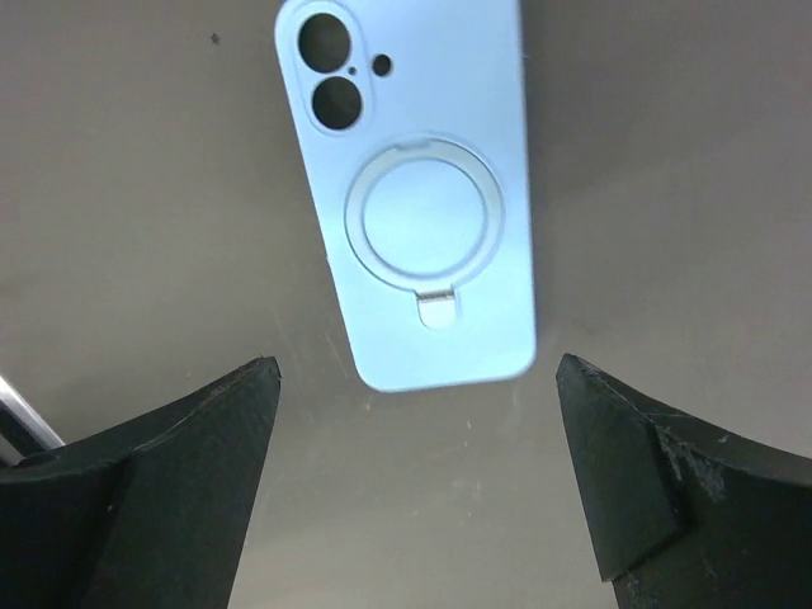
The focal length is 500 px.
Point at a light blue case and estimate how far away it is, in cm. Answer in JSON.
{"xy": [421, 193], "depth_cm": 17.2}
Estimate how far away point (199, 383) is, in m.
0.228
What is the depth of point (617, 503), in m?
0.105
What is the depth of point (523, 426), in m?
0.236
